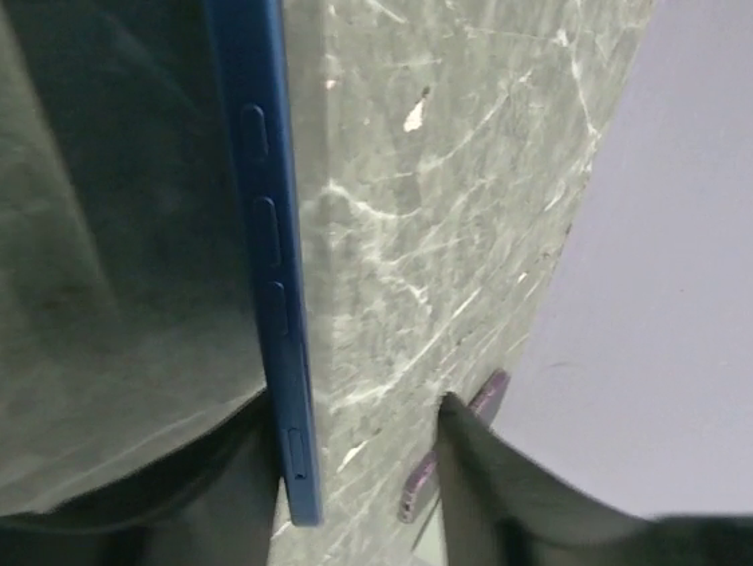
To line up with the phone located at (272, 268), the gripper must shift left.
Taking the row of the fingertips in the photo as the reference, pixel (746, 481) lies below it.
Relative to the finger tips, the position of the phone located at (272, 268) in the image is higher.
